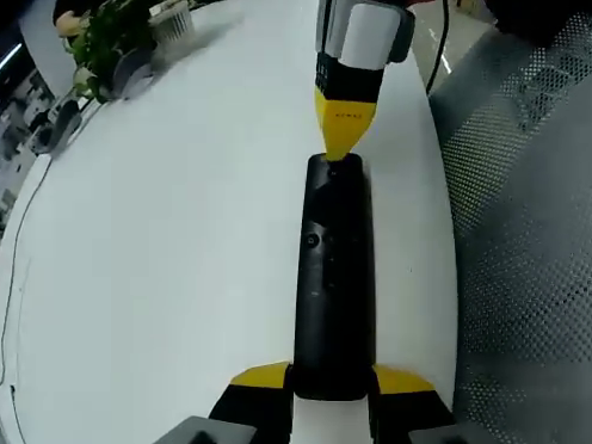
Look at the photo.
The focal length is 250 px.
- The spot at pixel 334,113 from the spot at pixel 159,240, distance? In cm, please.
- 15.5 centimeters.
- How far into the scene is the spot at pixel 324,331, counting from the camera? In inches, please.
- 4.3 inches.
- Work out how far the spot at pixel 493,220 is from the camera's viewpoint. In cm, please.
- 11.0 centimeters.
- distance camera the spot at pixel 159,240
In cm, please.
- 17.8 centimeters.
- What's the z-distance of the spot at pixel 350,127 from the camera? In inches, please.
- 4.9 inches.
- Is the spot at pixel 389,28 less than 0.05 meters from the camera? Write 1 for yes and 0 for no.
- 0
